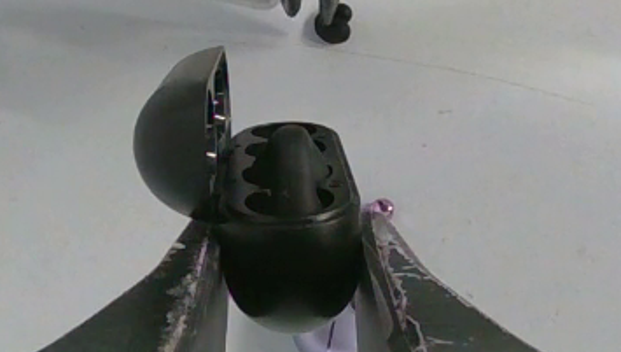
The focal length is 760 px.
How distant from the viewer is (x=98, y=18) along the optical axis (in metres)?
0.439

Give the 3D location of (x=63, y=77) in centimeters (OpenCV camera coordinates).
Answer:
(-13.9, -5.5, 42.0)

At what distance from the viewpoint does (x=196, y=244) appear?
0.126 meters

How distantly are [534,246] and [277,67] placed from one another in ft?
0.575

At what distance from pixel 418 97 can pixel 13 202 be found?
231 mm

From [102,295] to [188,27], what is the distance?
16.5cm

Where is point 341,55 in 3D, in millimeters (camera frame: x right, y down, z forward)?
(19, -72, 447)

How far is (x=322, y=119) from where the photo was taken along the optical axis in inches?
16.84

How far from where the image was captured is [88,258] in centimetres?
38.0

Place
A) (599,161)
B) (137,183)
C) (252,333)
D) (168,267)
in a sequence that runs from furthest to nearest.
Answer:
(599,161) > (137,183) > (252,333) > (168,267)

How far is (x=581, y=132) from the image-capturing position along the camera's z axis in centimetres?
44.3

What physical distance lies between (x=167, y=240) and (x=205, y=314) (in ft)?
0.963

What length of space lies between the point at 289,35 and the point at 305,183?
0.333 m

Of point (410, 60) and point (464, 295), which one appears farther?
point (410, 60)

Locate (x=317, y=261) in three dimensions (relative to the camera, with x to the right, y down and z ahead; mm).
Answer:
(1, 14, 122)

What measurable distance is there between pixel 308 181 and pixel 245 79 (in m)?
0.312

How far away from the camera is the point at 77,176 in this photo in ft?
1.305

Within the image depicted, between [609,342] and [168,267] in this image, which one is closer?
[168,267]

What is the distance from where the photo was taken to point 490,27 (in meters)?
0.468

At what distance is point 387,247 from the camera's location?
12.4 centimetres

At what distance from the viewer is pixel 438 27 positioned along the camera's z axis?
1.519 feet

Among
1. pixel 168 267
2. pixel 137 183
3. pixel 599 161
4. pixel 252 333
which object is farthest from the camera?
pixel 599 161
